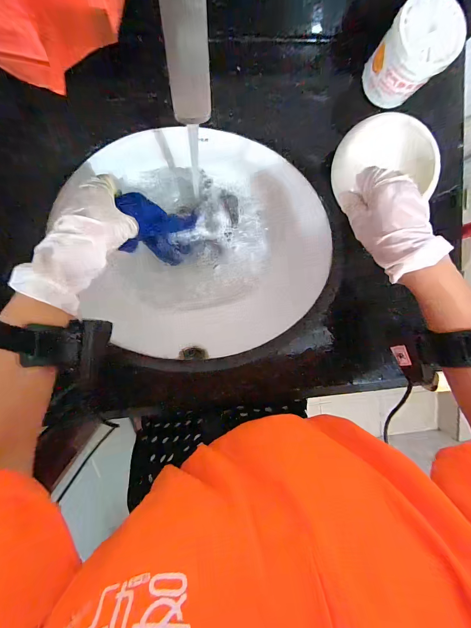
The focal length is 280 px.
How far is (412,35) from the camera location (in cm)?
31.9

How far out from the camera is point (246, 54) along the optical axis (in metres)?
0.356

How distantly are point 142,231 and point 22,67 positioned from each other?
0.942 feet

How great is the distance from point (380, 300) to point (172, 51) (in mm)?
337

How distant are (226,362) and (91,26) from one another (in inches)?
14.76

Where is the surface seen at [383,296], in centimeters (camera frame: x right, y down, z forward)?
(18.6, -2.2, 35.9)

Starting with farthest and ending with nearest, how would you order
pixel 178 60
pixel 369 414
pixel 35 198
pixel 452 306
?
pixel 369 414 > pixel 35 198 > pixel 452 306 > pixel 178 60

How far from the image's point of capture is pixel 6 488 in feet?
0.664

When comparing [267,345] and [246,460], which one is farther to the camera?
[267,345]

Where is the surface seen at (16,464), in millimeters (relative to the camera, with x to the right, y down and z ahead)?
(-173, 119, 215)

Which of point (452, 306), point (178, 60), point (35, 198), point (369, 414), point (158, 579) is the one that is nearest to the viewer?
point (158, 579)

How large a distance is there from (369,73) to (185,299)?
0.403m

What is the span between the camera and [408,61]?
0.331m

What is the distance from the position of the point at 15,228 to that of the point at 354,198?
1.515 feet

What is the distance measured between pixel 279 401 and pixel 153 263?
0.306m

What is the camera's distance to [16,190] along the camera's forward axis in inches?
15.26

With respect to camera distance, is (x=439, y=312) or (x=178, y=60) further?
(x=439, y=312)

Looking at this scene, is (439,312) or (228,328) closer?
(439,312)

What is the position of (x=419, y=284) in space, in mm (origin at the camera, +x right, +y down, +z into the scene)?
(194, -31, 304)

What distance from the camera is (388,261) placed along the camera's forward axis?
30.7cm

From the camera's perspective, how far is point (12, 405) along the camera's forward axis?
21.8 centimetres

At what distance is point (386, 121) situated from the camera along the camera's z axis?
13.80 inches
